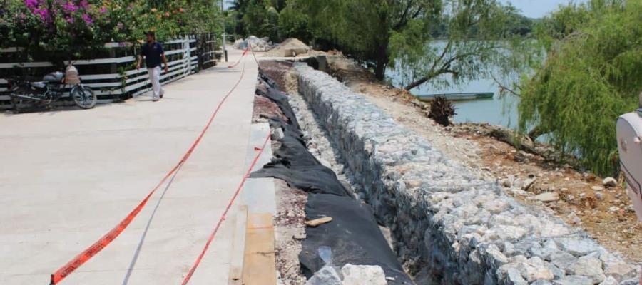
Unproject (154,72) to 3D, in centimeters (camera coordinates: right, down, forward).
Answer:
(-421, -178, 1440)

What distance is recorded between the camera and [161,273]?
15.1 feet

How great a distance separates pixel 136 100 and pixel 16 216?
9052 millimetres

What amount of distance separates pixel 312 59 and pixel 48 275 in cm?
2627

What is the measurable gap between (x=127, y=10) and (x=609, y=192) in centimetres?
1226

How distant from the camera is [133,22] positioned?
1541 cm

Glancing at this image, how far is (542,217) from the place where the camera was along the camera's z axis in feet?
16.3

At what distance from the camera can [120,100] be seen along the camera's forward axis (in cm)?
1473

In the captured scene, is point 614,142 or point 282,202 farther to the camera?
point 614,142

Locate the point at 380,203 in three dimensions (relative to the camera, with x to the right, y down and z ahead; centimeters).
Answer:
(76, 78, 728)

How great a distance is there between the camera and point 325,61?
2919cm

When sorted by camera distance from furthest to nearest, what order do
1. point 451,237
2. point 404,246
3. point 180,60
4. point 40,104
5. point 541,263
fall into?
1. point 180,60
2. point 40,104
3. point 404,246
4. point 451,237
5. point 541,263

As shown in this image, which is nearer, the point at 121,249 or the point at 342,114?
the point at 121,249

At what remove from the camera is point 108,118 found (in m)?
12.1

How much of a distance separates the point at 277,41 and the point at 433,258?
186 ft

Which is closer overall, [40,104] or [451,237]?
[451,237]

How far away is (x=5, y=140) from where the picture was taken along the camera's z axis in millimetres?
10180

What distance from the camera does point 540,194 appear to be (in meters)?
9.56

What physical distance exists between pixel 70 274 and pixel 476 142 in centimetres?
1174

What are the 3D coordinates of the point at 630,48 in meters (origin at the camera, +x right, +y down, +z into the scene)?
(6.46, -1.96, 11.89)

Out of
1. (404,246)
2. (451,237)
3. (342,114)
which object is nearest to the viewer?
(451,237)

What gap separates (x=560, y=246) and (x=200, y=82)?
55.2 ft

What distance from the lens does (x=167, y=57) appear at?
64.0ft
